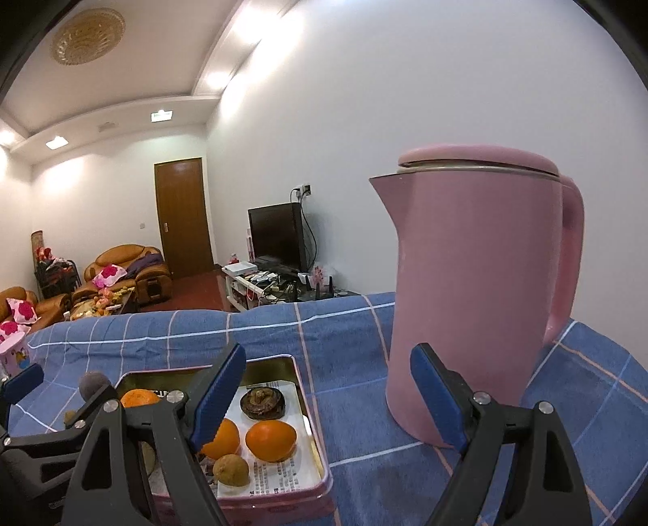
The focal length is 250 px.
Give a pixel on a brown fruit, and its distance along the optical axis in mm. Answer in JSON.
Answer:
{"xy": [231, 469], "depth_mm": 128}

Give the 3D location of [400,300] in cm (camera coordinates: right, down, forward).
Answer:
(5.5, 1.6, 18.0)

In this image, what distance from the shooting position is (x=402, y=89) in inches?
32.85

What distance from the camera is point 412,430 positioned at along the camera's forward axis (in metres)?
0.17

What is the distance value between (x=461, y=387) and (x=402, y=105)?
1171mm

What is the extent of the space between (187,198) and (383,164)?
151.32 inches

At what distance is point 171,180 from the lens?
3.42m

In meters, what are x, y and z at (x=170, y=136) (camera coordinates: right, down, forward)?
(-2.768, -2.527, 3.224)

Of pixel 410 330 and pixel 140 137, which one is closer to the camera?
pixel 410 330

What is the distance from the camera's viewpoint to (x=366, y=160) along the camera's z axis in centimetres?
114.6

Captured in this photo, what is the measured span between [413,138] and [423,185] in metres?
1.00

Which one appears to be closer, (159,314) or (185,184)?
(159,314)

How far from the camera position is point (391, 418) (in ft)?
0.64

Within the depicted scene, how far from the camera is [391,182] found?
0.457ft

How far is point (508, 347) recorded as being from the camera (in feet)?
0.37

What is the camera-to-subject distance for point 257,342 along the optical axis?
0.28m

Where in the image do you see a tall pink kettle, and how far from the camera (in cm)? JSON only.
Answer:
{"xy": [478, 291], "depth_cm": 11.4}

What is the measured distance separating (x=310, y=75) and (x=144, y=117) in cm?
322.3

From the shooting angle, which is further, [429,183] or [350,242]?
[350,242]
